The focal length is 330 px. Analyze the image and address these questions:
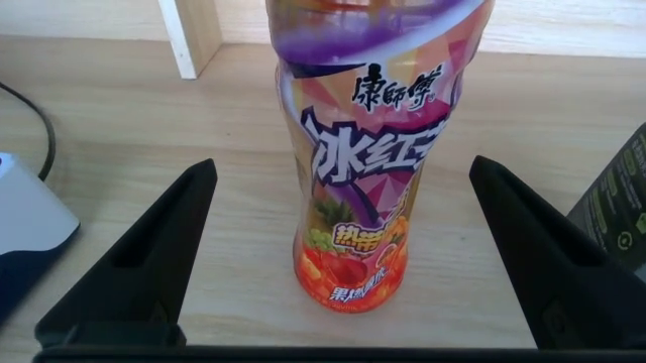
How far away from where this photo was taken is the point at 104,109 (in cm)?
33.7

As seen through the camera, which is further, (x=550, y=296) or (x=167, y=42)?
(x=167, y=42)

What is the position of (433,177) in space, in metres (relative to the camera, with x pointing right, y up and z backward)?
(0.088, 0.002, -0.262)

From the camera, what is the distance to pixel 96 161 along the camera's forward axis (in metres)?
0.279

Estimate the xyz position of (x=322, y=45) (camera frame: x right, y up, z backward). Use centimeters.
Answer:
(0.0, 2.9, -7.3)

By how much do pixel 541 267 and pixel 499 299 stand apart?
12.4 centimetres

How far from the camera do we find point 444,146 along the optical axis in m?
0.290

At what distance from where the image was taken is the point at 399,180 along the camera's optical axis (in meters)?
0.107

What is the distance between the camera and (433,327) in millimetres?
180

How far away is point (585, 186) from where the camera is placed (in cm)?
25.6

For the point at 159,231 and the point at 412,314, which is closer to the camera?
the point at 159,231

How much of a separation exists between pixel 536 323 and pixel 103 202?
0.273 m

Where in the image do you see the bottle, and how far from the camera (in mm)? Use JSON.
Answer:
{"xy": [364, 182], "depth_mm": 105}

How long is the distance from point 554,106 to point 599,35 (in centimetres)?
15.3

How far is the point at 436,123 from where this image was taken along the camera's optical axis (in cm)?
9.2

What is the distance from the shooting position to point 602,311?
6.6cm

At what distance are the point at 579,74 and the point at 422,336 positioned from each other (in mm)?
383

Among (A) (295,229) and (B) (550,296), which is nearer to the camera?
(B) (550,296)
